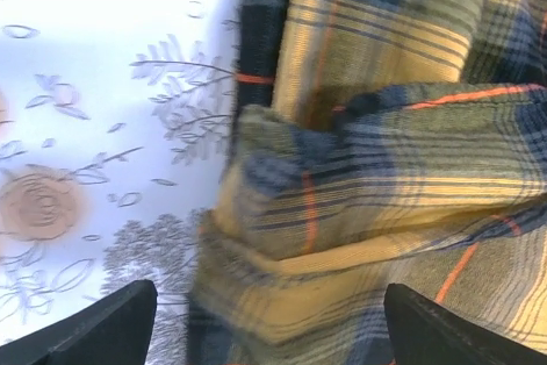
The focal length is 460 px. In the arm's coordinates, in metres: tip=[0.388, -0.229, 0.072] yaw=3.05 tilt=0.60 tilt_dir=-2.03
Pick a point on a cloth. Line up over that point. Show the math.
Cloth: pixel (71, 100)
Going straight down, the gripper lands at: (268, 293)
Error right in the image: about -0.062 m
Error up in the image: about 0.060 m
Image right, in the arm's axes = (cos(yaw), sin(yaw)) = (cos(3.05), sin(3.05)) = (-0.996, 0.091)
Image up, in the arm's axes = (-sin(yaw), cos(yaw)) = (-0.091, -0.996)
Move = error right * image right + error up * image up = -0.062 * (-0.996, 0.091) + 0.060 * (-0.091, -0.996) = (0.056, -0.065) m
Target = tip + move = (0.388, -0.229) + (0.056, -0.065) = (0.444, -0.294) m
Distance to move = sqrt(0.056^2 + (-0.065)^2) = 0.086 m
Lined up already (within 0.02 m)? 0.086 >= 0.02, so no
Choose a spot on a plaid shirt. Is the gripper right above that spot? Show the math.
Plaid shirt: pixel (451, 145)
Going straight down, the gripper lands at: (268, 293)
Error right in the image: about 0.052 m
Error up in the image: about 0.048 m
Image right, in the arm's axes = (cos(yaw), sin(yaw)) = (cos(3.05), sin(3.05)) = (-0.996, 0.091)
Image up, in the arm's axes = (-sin(yaw), cos(yaw)) = (-0.091, -0.996)
Move = error right * image right + error up * image up = 0.052 * (-0.996, 0.091) + 0.048 * (-0.091, -0.996) = (-0.056, -0.043) m
Target = tip + move = (0.388, -0.229) + (-0.056, -0.043) = (0.332, -0.272) m
Distance to move = sqrt((-0.056)^2 + (-0.043)^2) = 0.071 m
Lined up (within 0.02 m)? 0.071 >= 0.02, so no
